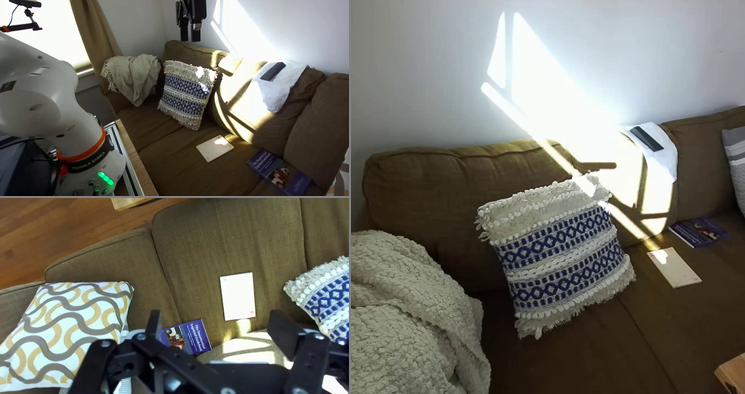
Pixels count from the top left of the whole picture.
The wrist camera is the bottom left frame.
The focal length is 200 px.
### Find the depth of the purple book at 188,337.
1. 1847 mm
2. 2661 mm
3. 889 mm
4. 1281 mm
3. 889 mm

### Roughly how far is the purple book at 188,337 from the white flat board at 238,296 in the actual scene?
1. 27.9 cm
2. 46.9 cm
1. 27.9 cm

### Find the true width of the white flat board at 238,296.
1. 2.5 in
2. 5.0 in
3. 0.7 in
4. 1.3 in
2. 5.0 in

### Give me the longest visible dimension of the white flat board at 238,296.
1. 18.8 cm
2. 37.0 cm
1. 18.8 cm

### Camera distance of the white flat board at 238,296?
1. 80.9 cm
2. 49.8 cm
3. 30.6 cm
1. 80.9 cm

